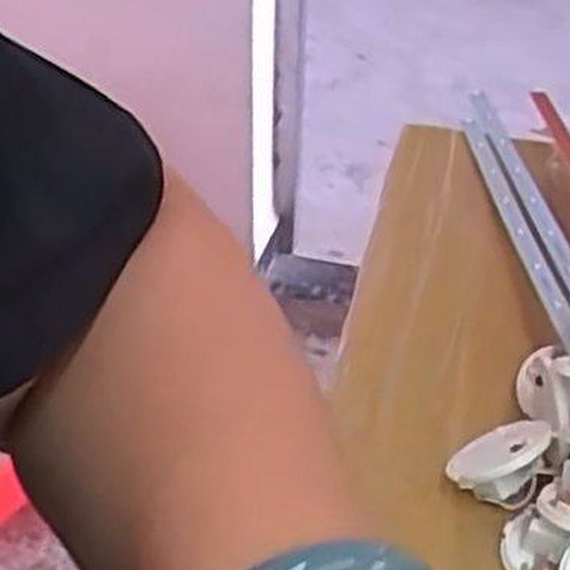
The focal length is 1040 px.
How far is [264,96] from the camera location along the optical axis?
5.258 ft

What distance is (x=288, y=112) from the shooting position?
165.4cm

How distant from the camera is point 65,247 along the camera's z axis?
0.274m

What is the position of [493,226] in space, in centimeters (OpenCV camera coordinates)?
(9.7, -2.7, 47.8)

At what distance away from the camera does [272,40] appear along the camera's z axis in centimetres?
156.6

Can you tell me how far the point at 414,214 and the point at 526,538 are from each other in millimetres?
207

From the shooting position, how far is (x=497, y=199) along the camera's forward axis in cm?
49.4

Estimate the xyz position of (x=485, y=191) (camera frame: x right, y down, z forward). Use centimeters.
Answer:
(9.8, -4.6, 50.2)

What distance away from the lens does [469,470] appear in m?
0.346

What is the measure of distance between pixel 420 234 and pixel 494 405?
4.77 inches

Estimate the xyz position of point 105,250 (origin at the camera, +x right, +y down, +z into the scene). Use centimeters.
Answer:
(-4.7, -0.9, 27.9)

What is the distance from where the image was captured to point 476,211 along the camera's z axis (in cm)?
49.0

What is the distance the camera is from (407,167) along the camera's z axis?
1.780 ft

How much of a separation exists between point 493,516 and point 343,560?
141mm

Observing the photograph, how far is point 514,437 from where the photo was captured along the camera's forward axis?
1.159ft
